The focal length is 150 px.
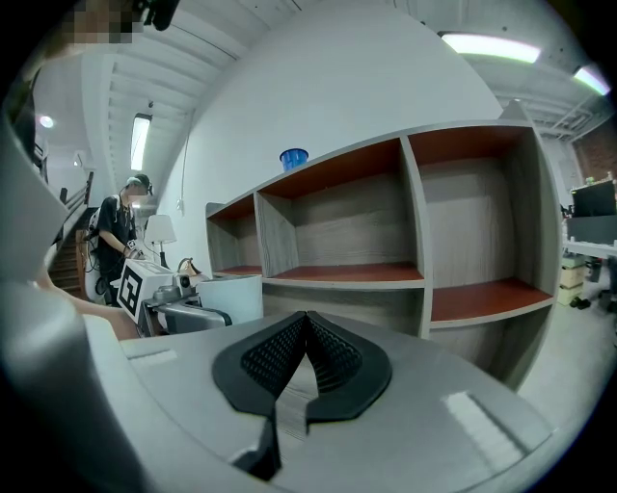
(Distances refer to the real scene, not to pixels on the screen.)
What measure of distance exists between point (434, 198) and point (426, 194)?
18 millimetres

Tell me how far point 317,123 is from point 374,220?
34.3 centimetres

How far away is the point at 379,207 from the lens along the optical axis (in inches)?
12.09

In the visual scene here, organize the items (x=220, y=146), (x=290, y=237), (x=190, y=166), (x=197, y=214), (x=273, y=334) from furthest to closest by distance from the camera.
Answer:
(x=190, y=166) > (x=197, y=214) > (x=220, y=146) > (x=290, y=237) > (x=273, y=334)

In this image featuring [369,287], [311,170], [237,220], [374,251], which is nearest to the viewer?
[369,287]

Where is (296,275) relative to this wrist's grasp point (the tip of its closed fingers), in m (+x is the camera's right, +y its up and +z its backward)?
(-0.020, -0.019, -0.206)

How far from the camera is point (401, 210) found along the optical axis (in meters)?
0.282

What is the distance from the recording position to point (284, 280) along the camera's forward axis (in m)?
0.294

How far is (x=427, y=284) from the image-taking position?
16.2 centimetres

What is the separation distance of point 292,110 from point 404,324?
0.744 m

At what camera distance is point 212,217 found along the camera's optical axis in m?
0.472

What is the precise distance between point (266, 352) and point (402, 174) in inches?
12.52

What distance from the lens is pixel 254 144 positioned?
526mm

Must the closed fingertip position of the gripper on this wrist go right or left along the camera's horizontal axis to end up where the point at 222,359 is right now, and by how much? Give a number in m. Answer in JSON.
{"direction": "left", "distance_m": 0.027}

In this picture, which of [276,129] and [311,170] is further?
[276,129]

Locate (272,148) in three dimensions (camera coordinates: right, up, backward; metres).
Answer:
(-0.134, 0.346, -0.472)

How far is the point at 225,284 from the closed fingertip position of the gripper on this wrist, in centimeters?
8.7

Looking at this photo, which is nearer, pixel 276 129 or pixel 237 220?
pixel 276 129

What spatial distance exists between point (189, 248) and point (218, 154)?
2.708ft

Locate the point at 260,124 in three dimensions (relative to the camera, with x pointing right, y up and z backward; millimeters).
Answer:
(-203, 502, -500)

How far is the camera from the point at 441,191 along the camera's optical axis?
231mm

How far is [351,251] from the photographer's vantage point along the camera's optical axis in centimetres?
34.9

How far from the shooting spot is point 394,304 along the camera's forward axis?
0.297 m

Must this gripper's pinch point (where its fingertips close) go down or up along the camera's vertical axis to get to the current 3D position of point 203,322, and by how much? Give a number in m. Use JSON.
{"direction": "down", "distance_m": 0.023}

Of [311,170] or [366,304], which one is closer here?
[311,170]

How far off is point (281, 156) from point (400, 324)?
50.2 centimetres

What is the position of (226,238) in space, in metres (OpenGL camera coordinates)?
(-0.333, 0.019, -0.541)
